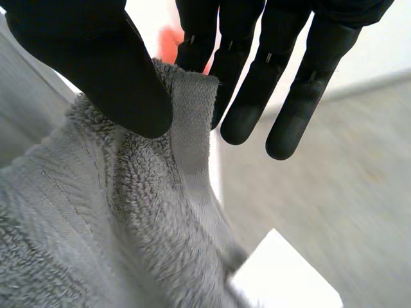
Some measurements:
Input: From the camera, how far is the spot at pixel column 374, row 92, in m?
Output: 0.766 meters.
Input: From the camera, how far is the spot at pixel column 390, row 122, in m?
Output: 0.691 meters.
Input: From the camera, how far is the spot at pixel column 252, row 165, in m?
Output: 0.780 meters.
Input: From the camera, how far is the spot at pixel column 399, row 182, in m?
Output: 0.594 meters.
